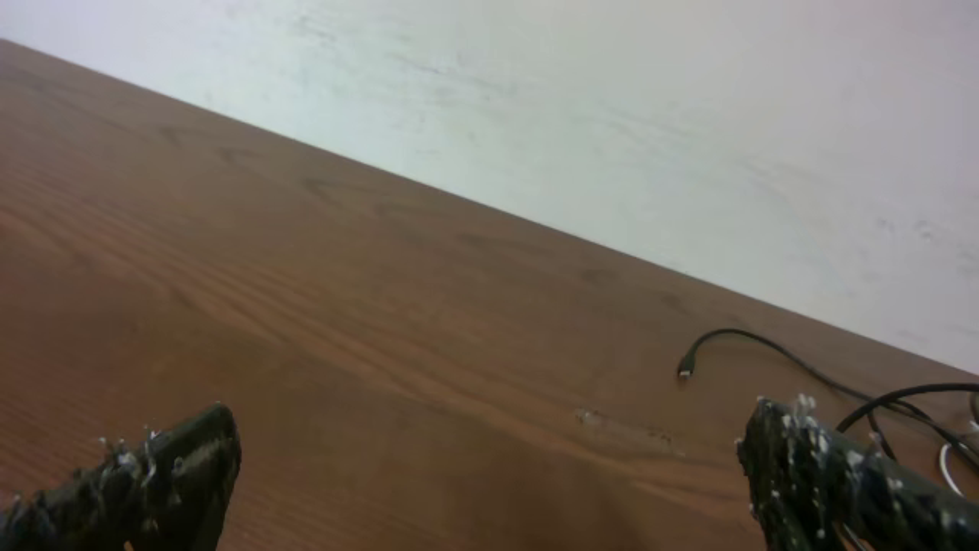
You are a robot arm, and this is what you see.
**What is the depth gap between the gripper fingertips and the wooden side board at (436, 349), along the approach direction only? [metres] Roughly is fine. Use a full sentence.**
In the pointing direction, the distance still to close between the jaws and the wooden side board at (436, 349) is 0.25 metres.

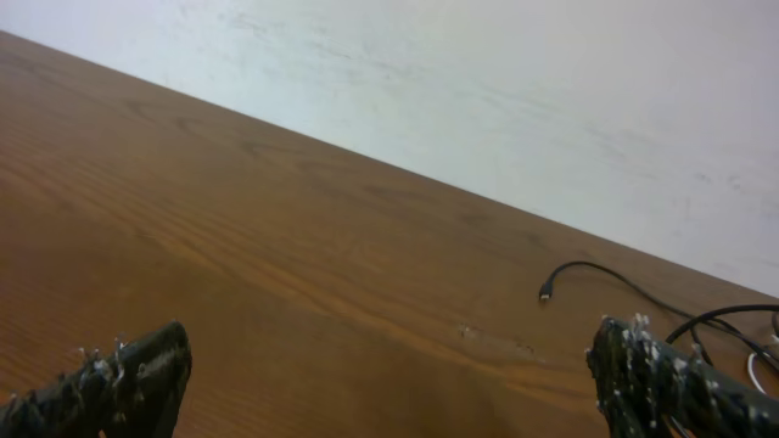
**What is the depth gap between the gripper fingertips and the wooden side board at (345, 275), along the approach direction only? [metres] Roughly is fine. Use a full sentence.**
In the pointing direction, the distance still to close between the jaws and the wooden side board at (345, 275) is 0.25 metres.

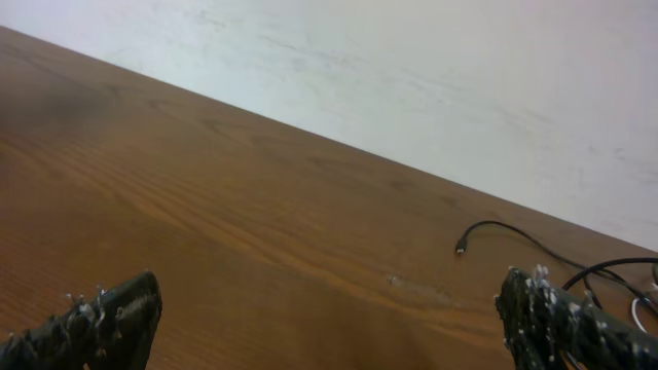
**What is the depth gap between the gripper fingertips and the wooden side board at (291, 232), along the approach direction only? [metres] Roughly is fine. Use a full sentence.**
In the pointing direction, the distance still to close between the jaws and the wooden side board at (291, 232) is 0.25 metres.

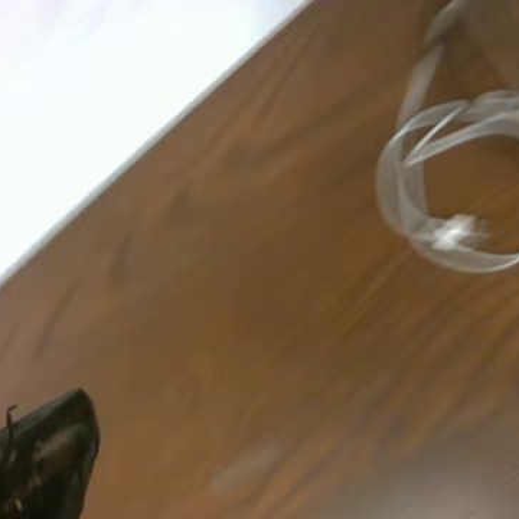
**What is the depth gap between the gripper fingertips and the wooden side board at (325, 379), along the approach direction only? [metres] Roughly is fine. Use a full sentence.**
In the pointing direction, the distance still to close between the jaws and the wooden side board at (325, 379) is 0.22 metres.

